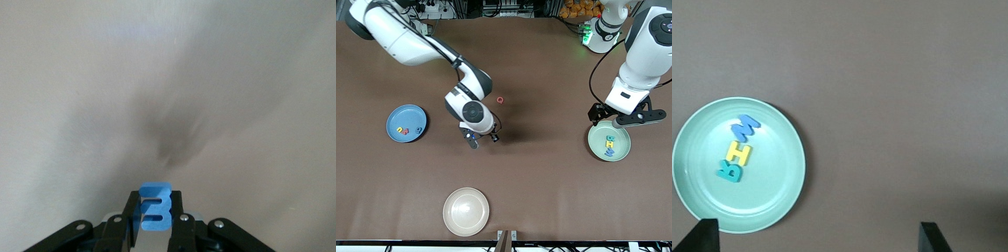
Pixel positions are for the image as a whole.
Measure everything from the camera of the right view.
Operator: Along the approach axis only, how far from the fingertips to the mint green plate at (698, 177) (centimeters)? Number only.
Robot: 34.4
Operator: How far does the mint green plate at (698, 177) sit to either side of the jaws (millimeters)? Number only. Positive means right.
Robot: -207
